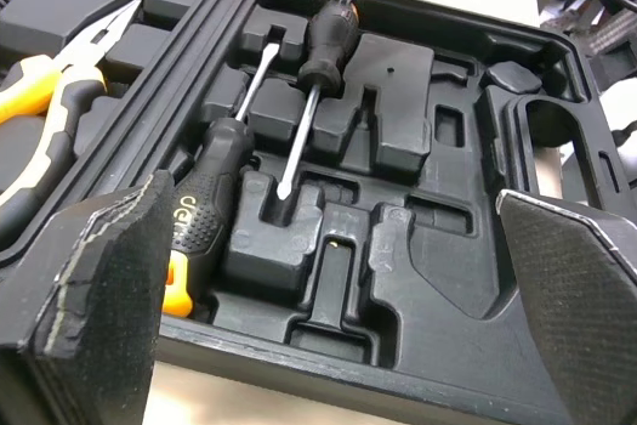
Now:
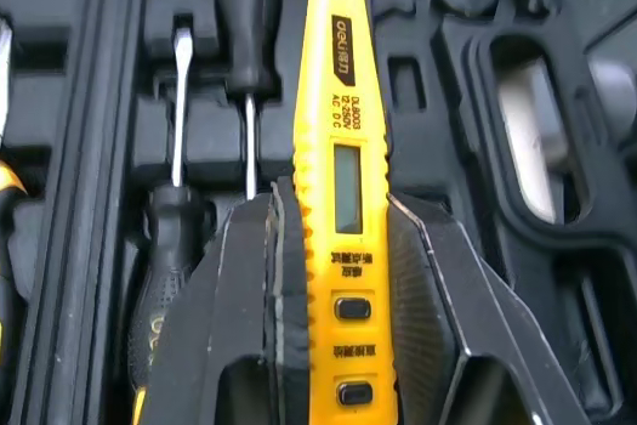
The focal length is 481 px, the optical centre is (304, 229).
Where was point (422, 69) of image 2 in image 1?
[464, 121]
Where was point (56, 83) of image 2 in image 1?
[162, 33]
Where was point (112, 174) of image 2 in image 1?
[186, 98]
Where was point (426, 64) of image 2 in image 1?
[468, 119]
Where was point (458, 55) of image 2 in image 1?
[498, 108]
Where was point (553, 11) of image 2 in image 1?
[585, 99]
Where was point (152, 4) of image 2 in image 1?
[256, 14]
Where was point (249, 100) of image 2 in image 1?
[316, 88]
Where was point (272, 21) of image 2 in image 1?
[349, 48]
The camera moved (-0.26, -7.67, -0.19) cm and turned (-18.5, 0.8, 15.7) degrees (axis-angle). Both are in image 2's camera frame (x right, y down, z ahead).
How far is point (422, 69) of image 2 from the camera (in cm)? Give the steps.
In image 1: (464, 121)
Lens distortion: small
With the camera's turn undone = (464, 121) rotated by (18.5, -0.8, -15.7) degrees = (417, -107)
Disparity in y = -107 - 69 = -176 px
Pixels from centre = -107 - 229 = -336 px
Depth = (focal length · move down - pixels from centre · move ahead) / disparity = (481 · (-7.67) - (-336) · (-0.19)) / (-176) = (-3689.27 - 63.84) / (-176) = -3753.11 / (-176) = 21.3 cm
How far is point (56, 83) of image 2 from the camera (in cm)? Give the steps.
In image 1: (162, 33)
Lens distortion: small
With the camera's turn undone = (162, 33) rotated by (18.5, -0.8, -15.7) degrees = (44, -121)
Disparity in y = -121 - 83 = -204 px
Pixels from centre = -121 - 229 = -350 px
Depth = (focal length · move down - pixels from centre · move ahead) / disparity = (481 · (-7.67) - (-350) · (-0.19)) / (-204) = (-3689.27 - 66.5) / (-204) = -3755.77 / (-204) = 18.4 cm
